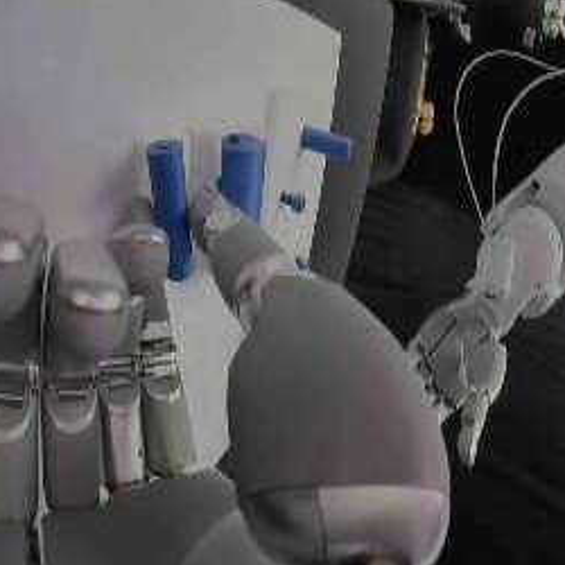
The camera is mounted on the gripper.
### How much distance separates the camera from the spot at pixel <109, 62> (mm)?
90mm

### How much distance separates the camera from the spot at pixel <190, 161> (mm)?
146mm

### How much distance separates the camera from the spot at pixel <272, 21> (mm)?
176mm

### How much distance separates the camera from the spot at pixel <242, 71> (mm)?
164mm

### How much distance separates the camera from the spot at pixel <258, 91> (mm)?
183mm

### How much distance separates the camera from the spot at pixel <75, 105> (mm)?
83mm

